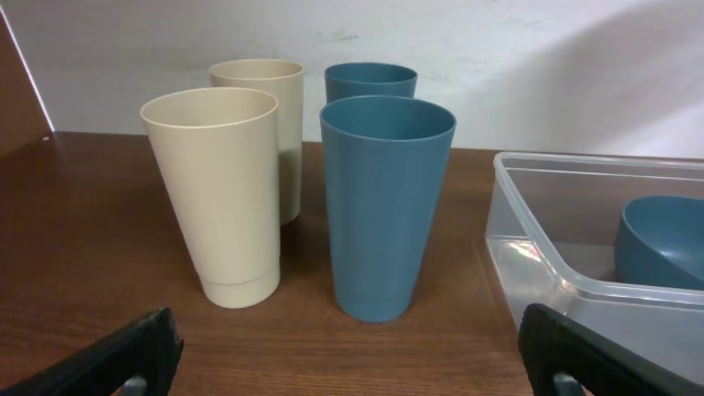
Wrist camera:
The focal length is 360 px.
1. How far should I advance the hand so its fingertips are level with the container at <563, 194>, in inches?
10in.
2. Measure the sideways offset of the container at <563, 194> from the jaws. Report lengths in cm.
22cm to the right.
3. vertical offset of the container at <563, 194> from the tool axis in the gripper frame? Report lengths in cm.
8cm down.
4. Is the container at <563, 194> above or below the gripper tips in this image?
Above.
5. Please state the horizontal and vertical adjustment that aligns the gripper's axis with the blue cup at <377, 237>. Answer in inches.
1in to the right, 2in down.
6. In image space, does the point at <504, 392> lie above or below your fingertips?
Below.
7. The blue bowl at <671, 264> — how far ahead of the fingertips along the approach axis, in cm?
15cm.
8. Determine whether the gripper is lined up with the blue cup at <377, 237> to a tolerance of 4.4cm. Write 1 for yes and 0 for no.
0
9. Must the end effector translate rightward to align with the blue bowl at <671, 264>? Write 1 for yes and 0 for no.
1
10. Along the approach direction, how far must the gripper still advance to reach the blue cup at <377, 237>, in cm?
14cm.
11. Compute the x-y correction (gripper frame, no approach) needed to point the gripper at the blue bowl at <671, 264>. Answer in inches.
9in to the right, 4in down.
